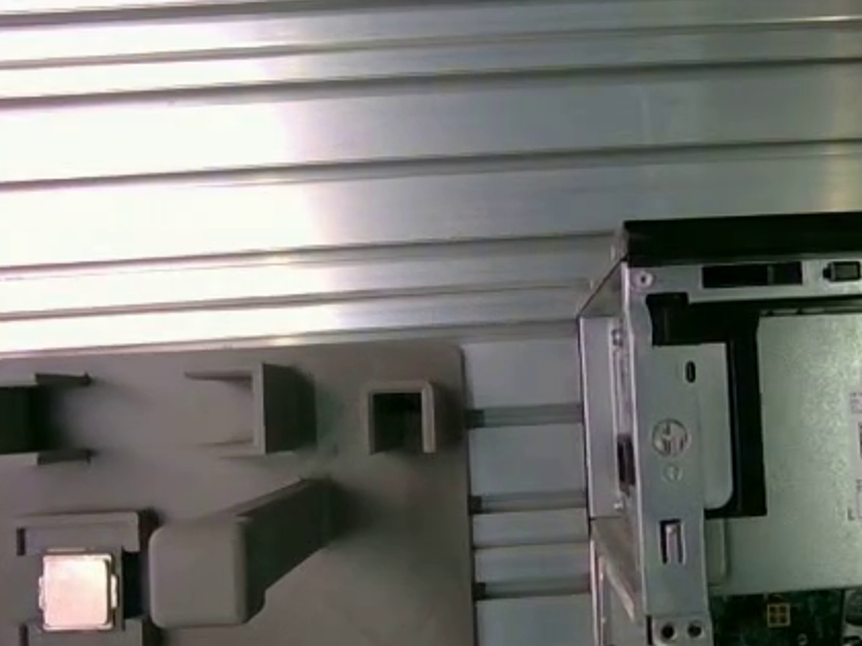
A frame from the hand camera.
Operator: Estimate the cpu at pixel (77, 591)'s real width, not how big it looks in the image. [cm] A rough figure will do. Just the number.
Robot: 3
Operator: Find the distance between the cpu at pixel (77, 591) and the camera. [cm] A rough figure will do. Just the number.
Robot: 35
